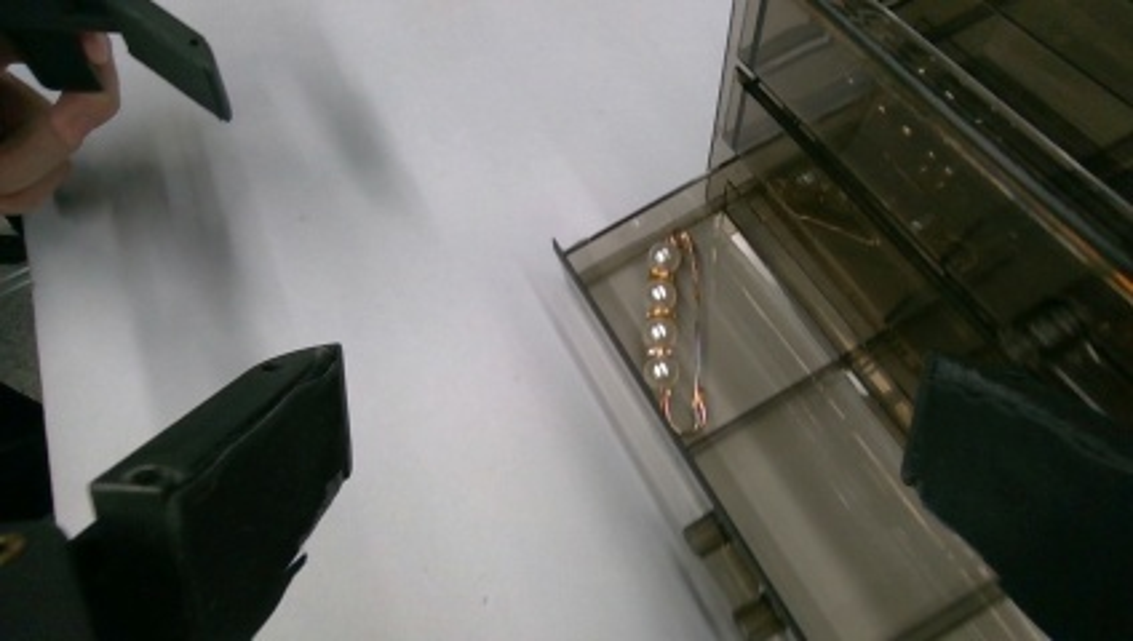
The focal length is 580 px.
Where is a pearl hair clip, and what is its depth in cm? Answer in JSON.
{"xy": [674, 252], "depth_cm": 21.4}
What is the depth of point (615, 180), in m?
0.238
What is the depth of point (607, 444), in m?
0.196
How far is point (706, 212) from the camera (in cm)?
22.0
